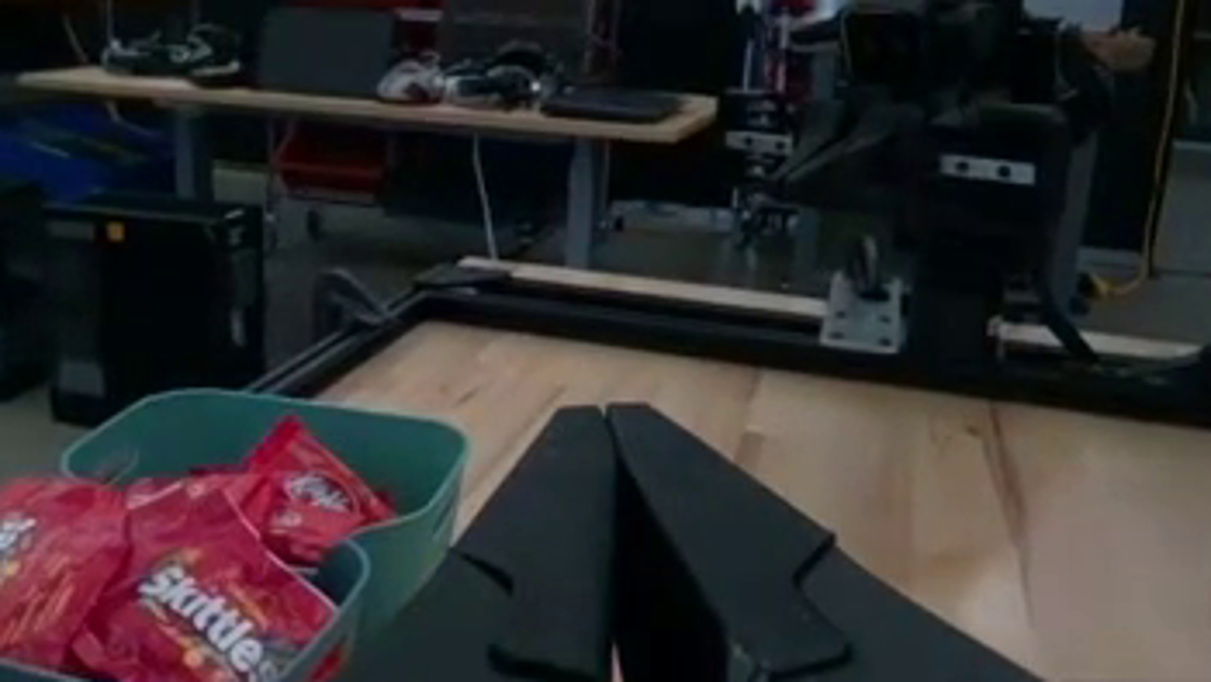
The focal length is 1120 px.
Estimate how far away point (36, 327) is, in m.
2.843
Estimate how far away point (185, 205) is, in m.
2.616
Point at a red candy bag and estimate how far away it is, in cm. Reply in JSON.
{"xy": [202, 624], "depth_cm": 34.5}
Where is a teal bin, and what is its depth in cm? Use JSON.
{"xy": [181, 431], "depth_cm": 50.6}
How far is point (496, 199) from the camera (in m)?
3.054
